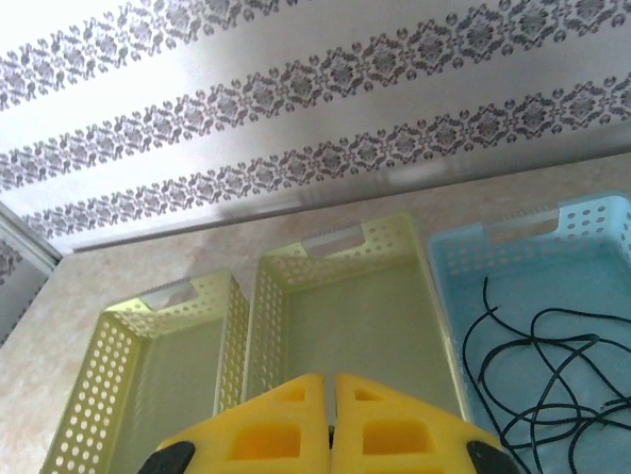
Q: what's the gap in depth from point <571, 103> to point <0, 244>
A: 31.1 centimeters
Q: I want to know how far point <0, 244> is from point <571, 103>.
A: 105.5 centimeters
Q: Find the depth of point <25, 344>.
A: 74.7 centimeters
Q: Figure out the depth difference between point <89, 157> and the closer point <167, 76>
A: 13.0 centimeters
